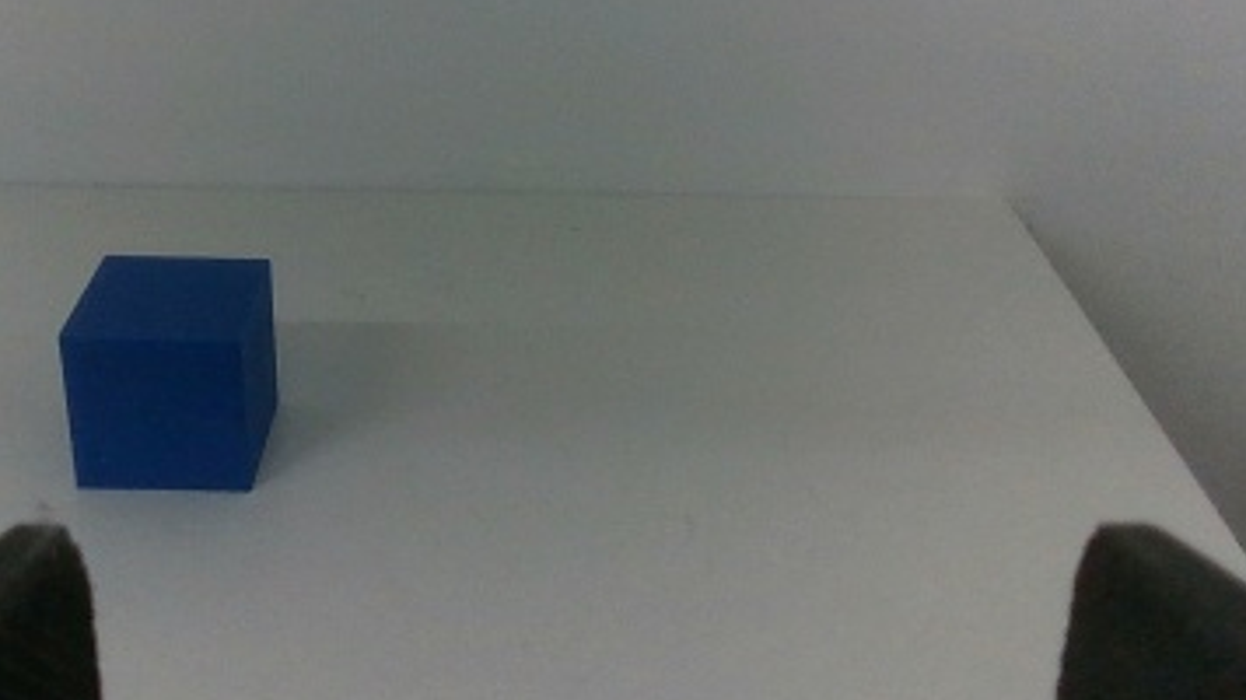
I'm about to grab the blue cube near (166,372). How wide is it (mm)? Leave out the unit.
61

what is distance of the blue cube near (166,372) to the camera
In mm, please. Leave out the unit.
438

